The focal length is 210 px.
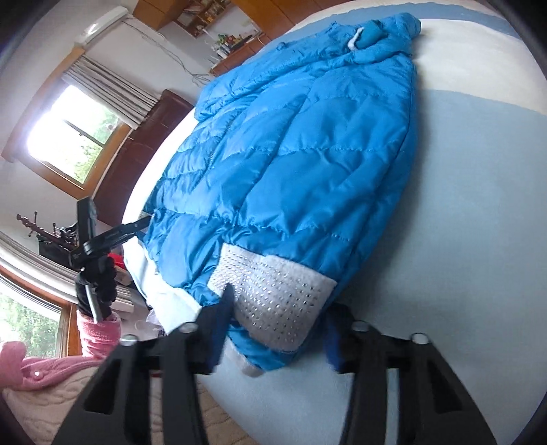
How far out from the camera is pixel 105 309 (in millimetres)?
273

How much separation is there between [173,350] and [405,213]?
0.14m

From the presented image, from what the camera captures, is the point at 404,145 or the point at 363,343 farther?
the point at 404,145

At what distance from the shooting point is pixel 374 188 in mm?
106

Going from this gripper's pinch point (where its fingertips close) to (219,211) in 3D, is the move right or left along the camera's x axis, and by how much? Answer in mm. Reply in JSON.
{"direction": "left", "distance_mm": 44}

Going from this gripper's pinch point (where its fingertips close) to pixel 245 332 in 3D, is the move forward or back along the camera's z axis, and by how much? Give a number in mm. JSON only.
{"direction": "back", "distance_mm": 31}

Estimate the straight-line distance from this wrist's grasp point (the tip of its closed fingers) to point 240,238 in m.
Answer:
0.04

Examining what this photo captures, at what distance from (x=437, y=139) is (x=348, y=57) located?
0.509 feet

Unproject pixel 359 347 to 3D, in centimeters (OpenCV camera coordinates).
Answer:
(3.3, 4.3, 6.7)

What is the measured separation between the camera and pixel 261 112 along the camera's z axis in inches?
8.42

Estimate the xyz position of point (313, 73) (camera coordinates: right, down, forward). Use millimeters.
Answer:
(49, -195, 205)

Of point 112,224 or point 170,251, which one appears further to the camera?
point 112,224

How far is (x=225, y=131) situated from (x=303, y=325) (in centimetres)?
26.5

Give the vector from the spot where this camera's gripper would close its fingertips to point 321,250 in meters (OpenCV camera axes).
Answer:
(0.022, -0.028, -0.029)

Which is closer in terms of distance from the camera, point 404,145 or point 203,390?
point 404,145

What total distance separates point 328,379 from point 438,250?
9.5cm

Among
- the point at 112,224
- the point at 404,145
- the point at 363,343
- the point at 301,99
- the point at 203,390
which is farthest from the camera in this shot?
the point at 112,224

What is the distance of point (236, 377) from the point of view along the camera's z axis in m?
0.13

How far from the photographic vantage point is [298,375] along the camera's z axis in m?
0.11

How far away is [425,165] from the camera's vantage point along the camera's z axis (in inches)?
4.36

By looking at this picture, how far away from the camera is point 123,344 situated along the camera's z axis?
0.06 meters

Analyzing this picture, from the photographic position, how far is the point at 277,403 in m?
0.10

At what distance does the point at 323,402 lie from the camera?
0.298ft

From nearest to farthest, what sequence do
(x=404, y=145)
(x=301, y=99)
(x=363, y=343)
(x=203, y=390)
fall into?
(x=363, y=343)
(x=404, y=145)
(x=203, y=390)
(x=301, y=99)

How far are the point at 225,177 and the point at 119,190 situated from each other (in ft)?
7.82

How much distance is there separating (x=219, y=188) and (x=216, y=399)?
18.1cm

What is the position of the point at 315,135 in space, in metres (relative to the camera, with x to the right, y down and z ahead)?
(0.031, -0.072, 0.144)
